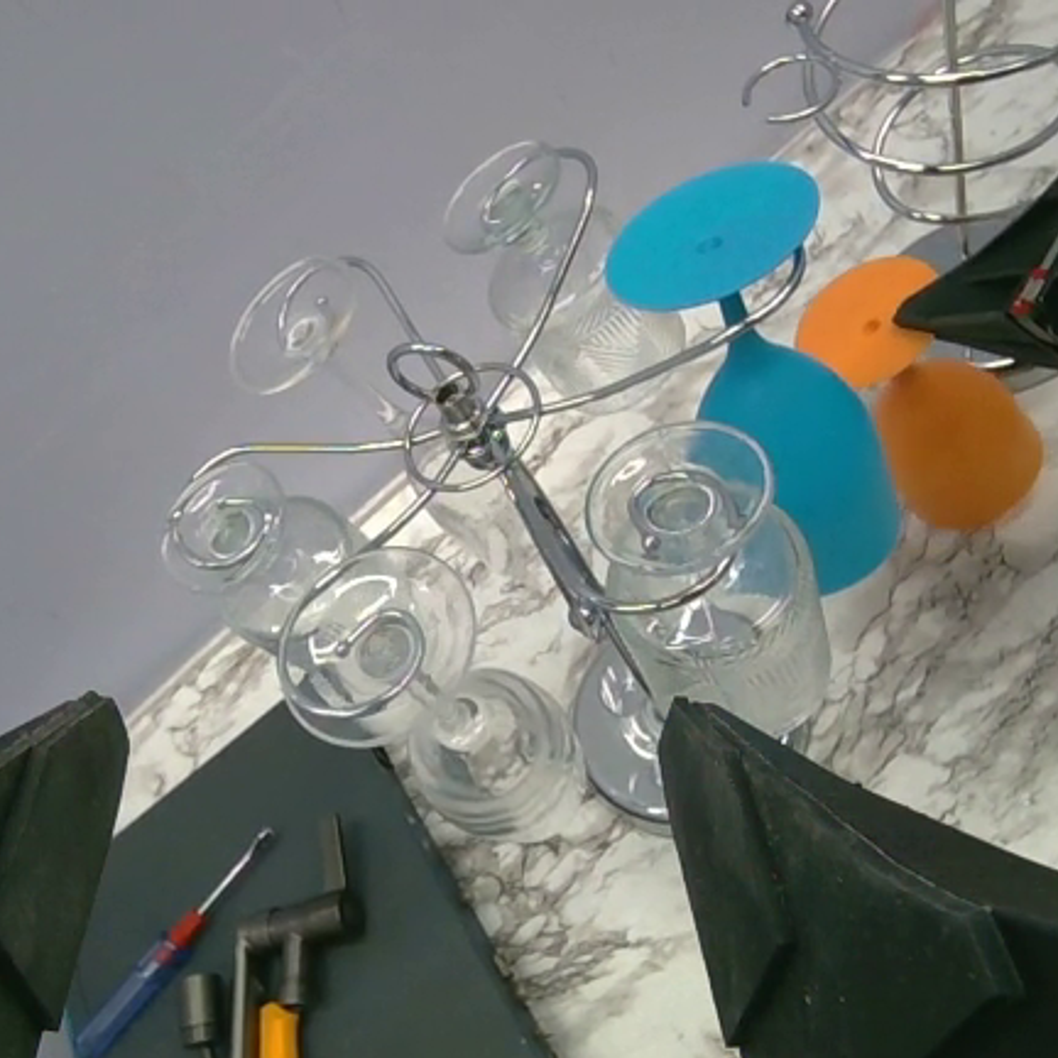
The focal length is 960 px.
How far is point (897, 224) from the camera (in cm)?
71.6
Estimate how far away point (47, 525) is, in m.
0.711
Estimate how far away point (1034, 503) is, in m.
0.575
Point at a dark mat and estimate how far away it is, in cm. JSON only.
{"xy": [427, 980], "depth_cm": 56.5}
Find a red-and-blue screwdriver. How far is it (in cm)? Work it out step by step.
Pixel: (170, 951)
Opposite edges: (84, 1056), (272, 830)
Span in the image = √((272 − 84)² + (1056 − 830)²) = 294 px
True span ≈ 19.4 cm
Distance = focal length × true span / span in the image = 960 × 19.4 / 294 = 63.3 cm
